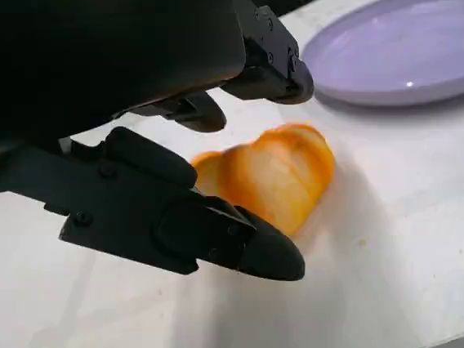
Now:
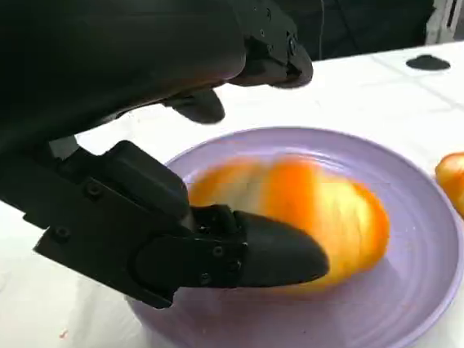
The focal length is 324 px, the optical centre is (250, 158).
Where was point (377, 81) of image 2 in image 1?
out of view
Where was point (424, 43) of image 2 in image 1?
out of view
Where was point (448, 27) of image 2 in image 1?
out of view
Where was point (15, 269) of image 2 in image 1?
[233, 129]
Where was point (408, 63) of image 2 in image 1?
out of view
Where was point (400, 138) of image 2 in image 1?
out of view
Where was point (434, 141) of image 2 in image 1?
out of view
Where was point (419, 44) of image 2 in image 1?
out of view
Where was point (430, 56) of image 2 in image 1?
out of view
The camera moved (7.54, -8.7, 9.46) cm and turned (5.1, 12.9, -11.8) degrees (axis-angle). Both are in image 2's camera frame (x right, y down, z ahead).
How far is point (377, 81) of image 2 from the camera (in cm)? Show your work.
Same point in image 1: out of view, so can't triangulate
Depth by eye ~ 44.0 cm
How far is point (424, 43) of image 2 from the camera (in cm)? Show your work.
Same point in image 1: out of view, so can't triangulate
Depth by eye ~ 79.3 cm
